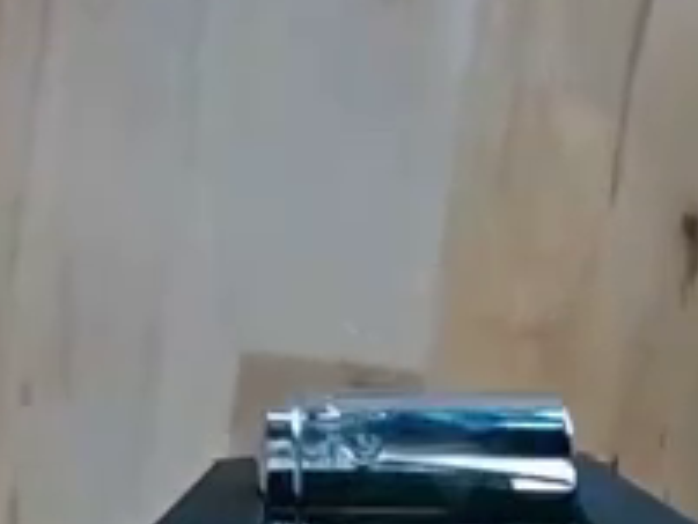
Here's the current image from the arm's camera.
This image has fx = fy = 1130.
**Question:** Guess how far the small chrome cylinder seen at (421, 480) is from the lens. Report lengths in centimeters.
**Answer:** Roughly 9.3 cm from the viewpoint.

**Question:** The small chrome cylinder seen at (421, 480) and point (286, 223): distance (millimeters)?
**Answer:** It's about 149 mm.

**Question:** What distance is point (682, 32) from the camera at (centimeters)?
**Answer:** 28.1 cm or so.

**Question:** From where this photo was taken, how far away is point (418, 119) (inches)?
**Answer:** That's 9.9 in.

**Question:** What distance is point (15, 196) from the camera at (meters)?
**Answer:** Maybe 0.215 m.

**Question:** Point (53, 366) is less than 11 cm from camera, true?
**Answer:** no

